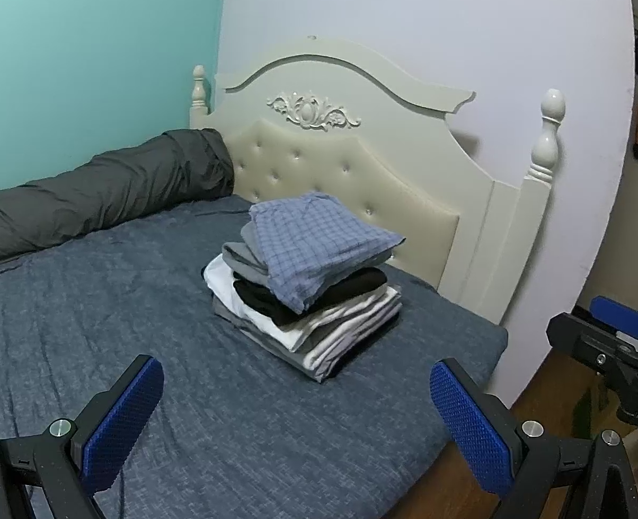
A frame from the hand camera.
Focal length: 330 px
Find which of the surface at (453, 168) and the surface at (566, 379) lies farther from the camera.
The more distant is the surface at (566, 379).

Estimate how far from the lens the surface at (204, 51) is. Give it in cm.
Roughly 124.7 cm from the viewpoint.

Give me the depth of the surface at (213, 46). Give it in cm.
About 126.5 cm.

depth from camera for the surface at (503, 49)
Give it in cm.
Somewhere near 59.4 cm.

